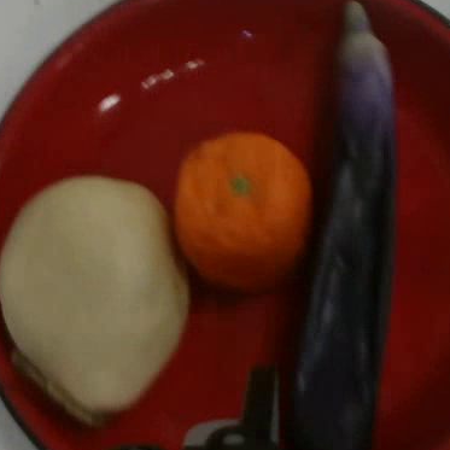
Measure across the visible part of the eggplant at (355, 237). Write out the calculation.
True size ≈ 3.2 cm
Edges: (319, 232), (393, 243)
Size in pixels = √((393 − 319)² + (243 − 232)²) = 75 px
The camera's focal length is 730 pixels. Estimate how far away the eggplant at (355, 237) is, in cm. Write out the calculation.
Depth = focal length × true size ÷ size in pixels = 730 × 3.2 ÷ 75 = 31.1 cm
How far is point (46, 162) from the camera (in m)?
0.334
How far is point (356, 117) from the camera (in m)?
0.315
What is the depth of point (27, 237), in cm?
28.5
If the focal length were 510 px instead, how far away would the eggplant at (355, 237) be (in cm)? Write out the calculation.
Depth = focal length × true size ÷ size in pixels = 510 × 3.2 ÷ 75 = 21.8 cm
